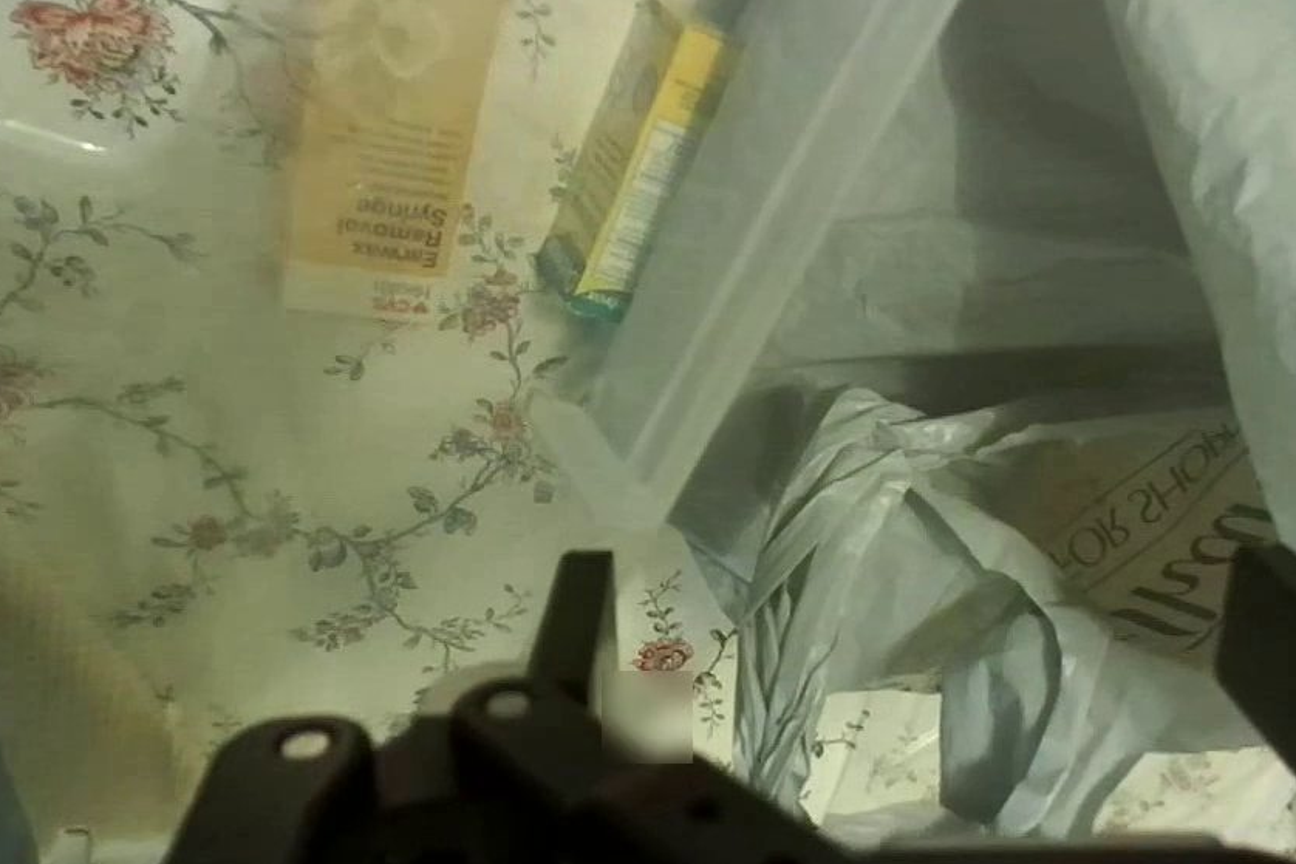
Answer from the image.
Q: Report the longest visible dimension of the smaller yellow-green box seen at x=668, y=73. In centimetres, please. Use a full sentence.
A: Based on the photo, the length of the smaller yellow-green box seen at x=668, y=73 is estimated at 10.4 centimetres.
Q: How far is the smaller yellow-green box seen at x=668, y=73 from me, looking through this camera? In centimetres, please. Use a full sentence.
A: The smaller yellow-green box seen at x=668, y=73 sits 36.4 centimetres from the camera.
